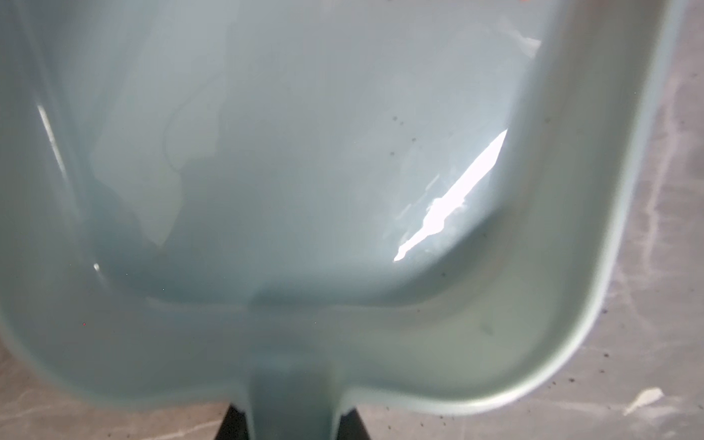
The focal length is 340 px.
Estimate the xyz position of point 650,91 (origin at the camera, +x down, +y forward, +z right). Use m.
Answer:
(-0.027, 0.088, 0.066)

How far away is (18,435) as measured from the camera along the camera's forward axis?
0.098 m

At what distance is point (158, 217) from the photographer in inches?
3.06

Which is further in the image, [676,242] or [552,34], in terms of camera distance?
[676,242]

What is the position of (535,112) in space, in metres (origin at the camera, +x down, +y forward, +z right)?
(-0.024, 0.086, 0.041)

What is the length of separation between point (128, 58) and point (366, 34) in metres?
0.051

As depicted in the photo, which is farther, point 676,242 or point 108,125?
point 676,242

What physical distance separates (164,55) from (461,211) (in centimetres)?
7.8

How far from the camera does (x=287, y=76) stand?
0.071 m

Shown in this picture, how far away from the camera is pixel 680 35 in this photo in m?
0.085

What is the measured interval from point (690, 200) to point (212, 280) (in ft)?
0.413

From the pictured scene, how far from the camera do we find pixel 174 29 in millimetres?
63

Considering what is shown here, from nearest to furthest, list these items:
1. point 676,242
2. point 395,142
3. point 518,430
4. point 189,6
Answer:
point 189,6 < point 395,142 < point 676,242 < point 518,430

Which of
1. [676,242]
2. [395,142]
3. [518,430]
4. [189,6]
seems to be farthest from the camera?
[518,430]

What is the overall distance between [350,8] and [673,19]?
0.224 feet

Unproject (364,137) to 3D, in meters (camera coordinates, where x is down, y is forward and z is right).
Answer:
(-0.018, 0.080, 0.002)

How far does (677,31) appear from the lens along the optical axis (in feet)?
0.276

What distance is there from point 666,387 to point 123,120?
0.183 metres

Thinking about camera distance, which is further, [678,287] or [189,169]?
[678,287]

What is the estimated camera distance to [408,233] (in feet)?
0.304

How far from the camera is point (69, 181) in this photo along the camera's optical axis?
7.0 cm

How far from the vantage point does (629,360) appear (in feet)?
0.418
